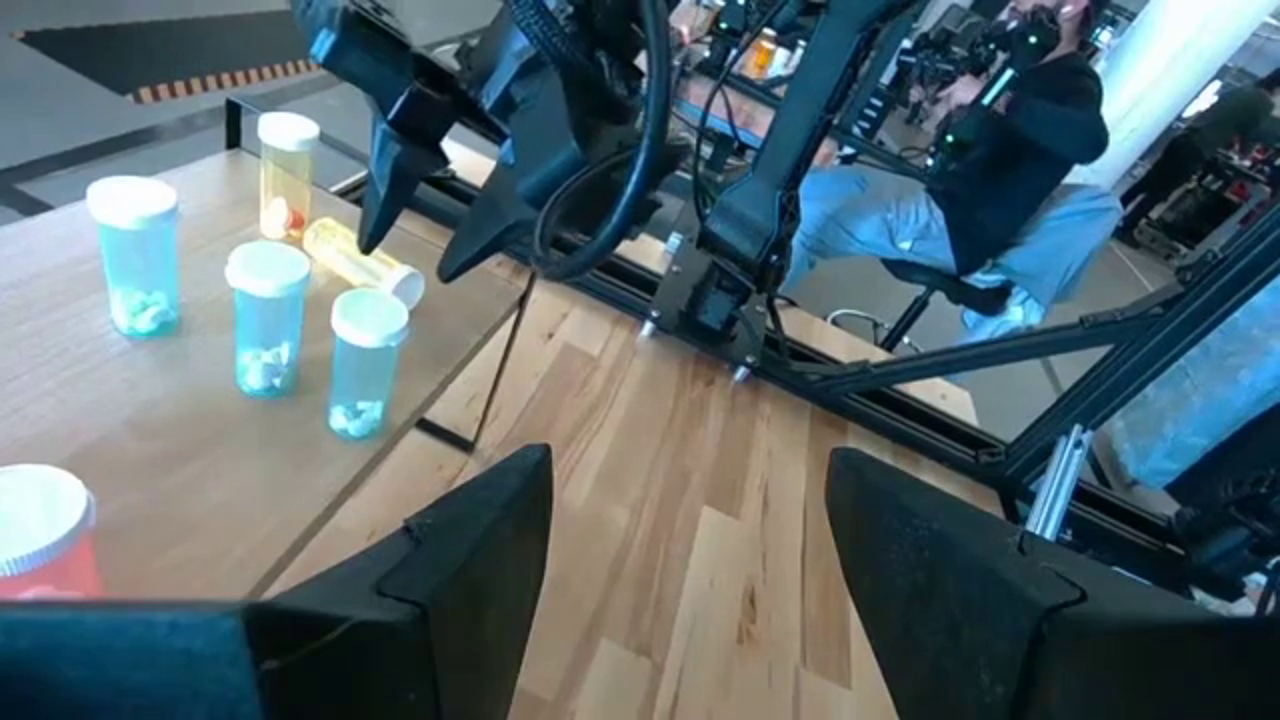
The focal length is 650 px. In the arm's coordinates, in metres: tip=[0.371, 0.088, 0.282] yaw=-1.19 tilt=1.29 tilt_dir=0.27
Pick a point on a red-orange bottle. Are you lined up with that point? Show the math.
Red-orange bottle: pixel (41, 531)
Going straight down, the gripper lands: below the picture
Gap right in the picture ≈ -0.127 m
Gap up in the picture ≈ 0.019 m
Picture right, in the arm's axes = (cos(yaw), sin(yaw)) = (cos(-1.19), sin(-1.19)) = (0.372, -0.928)
Picture up, in the arm's axes = (-sin(yaw), cos(yaw)) = (0.928, 0.372)
Move = gap right × picture right + gap up × picture up = -0.127 × (0.372, -0.928) + 0.019 × (0.928, 0.372) = (-0.030, 0.125) m
Target = tip + move = (0.371, 0.088) + (-0.030, 0.125) = (0.341, 0.213) m
Length of the move = √((-0.030)² + 0.125²) = 0.129 m
Lined up (within 0.02 m)? 0.129 ≥ 0.02, so no
